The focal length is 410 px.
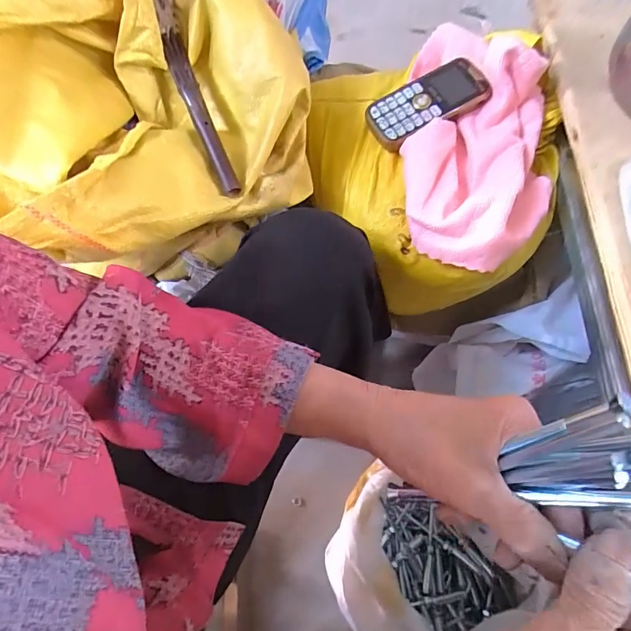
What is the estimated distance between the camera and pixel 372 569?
1.611 feet

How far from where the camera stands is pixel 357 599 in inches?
20.13

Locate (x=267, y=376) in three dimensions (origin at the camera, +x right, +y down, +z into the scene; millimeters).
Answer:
(-30, 39, 259)

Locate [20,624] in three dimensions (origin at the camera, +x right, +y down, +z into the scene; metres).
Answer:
(-0.119, 0.124, 0.164)

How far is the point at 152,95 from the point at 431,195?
29.8cm

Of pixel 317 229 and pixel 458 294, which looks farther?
pixel 458 294

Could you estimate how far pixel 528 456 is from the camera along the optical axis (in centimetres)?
20.7

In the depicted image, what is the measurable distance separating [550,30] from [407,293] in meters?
0.367

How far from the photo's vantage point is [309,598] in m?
0.634

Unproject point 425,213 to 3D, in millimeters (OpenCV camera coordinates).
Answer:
(114, -105, 419)

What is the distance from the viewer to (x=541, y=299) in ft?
1.687

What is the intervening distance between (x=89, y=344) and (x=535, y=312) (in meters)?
0.479

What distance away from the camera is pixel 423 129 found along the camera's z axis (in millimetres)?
429

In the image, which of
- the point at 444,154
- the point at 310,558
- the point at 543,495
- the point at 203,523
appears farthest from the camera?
the point at 310,558

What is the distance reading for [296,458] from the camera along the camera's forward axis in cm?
73.8

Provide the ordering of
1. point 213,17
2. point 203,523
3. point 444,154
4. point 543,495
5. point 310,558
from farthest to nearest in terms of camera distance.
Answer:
point 310,558 → point 444,154 → point 213,17 → point 203,523 → point 543,495

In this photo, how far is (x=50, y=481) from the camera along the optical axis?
0.213m

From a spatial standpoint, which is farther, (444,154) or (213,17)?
(444,154)

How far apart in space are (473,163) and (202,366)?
1.146ft

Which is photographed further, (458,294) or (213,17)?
(458,294)

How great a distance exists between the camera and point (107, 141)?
374 mm

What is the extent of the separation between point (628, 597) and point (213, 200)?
0.382 meters

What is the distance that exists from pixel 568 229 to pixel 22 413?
51.0 centimetres
